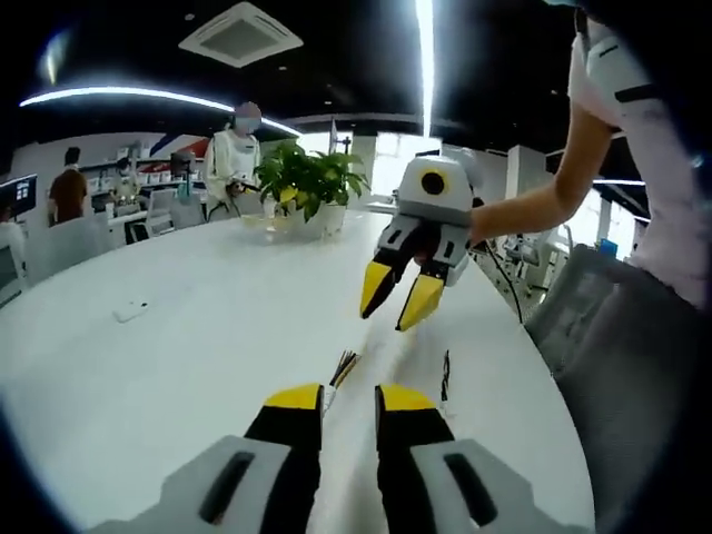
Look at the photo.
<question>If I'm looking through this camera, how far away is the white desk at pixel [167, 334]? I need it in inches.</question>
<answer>It's 8.8 in away.</answer>
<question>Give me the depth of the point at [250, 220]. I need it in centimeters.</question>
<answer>I'd estimate 68.7 cm.</answer>
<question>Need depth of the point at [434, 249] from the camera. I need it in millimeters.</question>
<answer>The depth is 243 mm.</answer>
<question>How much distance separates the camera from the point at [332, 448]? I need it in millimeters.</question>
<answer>Maybe 137 mm.</answer>
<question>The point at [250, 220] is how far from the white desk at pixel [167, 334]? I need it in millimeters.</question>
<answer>I get 534 mm.</answer>
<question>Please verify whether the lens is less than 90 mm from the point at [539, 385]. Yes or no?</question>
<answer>No.</answer>
